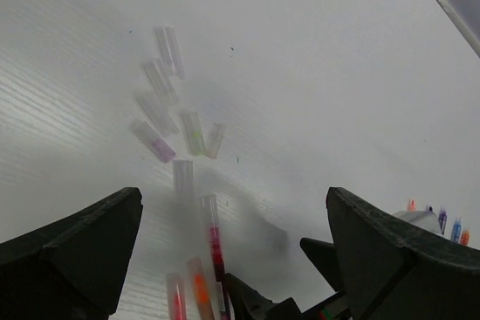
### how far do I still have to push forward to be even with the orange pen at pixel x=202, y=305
1.0 cm

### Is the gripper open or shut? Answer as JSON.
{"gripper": "open"}

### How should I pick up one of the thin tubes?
Grip it gently across its narrow sides near the middle, so it doesn't roll or get crushed.

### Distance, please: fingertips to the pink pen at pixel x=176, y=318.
20.7 cm

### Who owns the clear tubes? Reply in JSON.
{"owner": null, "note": "can't tell from the photo"}

